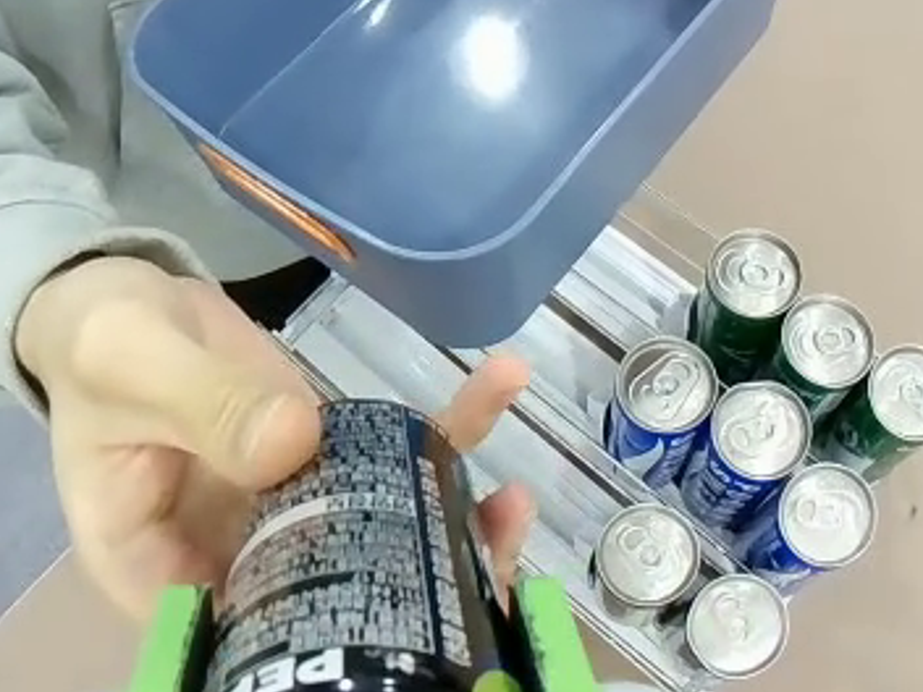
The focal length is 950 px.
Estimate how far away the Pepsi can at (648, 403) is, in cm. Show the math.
True size ≈ 4.7 cm
Edge pixels: (618, 387), (699, 430)
Apparent size = √((699 - 618)² + (430 - 387)²) = 92 px
Depth = focal length · true size / apparent size = 950 · 4.7 / 92 = 48.5 cm
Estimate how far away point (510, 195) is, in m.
0.42
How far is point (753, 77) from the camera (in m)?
0.67
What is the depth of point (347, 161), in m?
0.44
